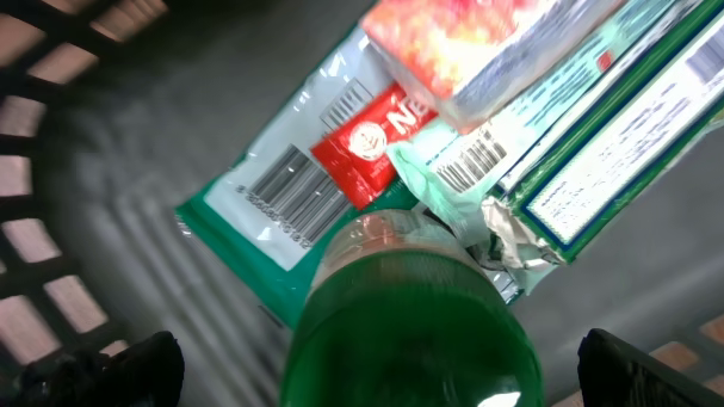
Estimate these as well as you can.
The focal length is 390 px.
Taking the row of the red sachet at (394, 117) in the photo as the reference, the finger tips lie below it.
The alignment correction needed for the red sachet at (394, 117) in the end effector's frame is 5 millimeters to the right and 39 millimeters up.
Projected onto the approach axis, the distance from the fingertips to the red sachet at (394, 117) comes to 85 millimeters.
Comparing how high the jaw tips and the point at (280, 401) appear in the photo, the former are higher.
